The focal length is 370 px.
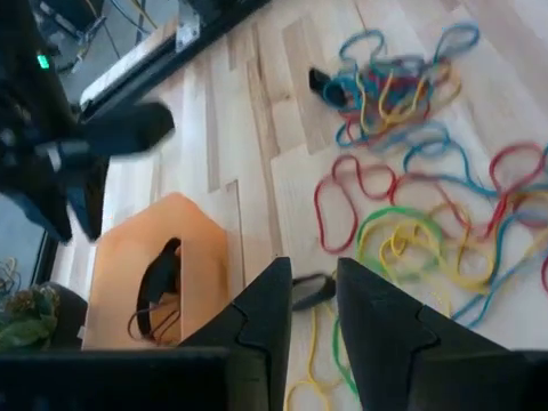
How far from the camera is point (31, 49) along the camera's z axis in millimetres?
231

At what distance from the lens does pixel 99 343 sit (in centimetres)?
34.1

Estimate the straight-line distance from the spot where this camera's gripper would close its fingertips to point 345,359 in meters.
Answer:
0.18

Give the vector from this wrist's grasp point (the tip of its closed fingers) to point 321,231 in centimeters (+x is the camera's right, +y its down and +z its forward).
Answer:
(2.8, 0.2, 20.7)

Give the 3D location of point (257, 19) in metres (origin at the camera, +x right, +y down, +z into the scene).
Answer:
(-0.023, -0.262, 0.522)

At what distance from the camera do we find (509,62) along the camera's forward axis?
28.1 cm

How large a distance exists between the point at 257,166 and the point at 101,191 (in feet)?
0.53

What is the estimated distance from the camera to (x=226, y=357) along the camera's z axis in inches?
1.37

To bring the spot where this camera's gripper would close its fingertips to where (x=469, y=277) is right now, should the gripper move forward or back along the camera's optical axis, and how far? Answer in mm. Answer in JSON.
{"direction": "forward", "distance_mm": 126}

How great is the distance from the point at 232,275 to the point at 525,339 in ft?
0.77

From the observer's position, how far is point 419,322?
0.218ft

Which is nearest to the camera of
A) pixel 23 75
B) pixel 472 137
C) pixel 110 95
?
pixel 23 75

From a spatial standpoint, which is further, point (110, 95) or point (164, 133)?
point (110, 95)

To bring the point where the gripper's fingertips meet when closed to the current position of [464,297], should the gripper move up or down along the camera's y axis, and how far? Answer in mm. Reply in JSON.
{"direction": "down", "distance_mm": 39}

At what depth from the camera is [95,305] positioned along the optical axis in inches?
13.93

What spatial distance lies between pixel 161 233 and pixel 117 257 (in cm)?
5.6

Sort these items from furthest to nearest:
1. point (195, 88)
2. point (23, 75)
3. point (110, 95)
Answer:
point (110, 95) → point (195, 88) → point (23, 75)

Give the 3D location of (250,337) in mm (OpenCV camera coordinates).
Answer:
(-4, 22, 61)

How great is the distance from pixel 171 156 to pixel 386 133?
0.980 ft

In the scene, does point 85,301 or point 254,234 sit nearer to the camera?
point 254,234

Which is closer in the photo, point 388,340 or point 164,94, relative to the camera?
point 388,340

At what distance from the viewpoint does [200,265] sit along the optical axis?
320mm

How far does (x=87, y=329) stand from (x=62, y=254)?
27.5 centimetres

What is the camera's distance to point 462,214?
25.5 centimetres

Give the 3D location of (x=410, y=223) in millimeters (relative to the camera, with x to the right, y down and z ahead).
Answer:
(102, 13, 273)

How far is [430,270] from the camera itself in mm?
251

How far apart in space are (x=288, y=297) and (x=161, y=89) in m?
0.60
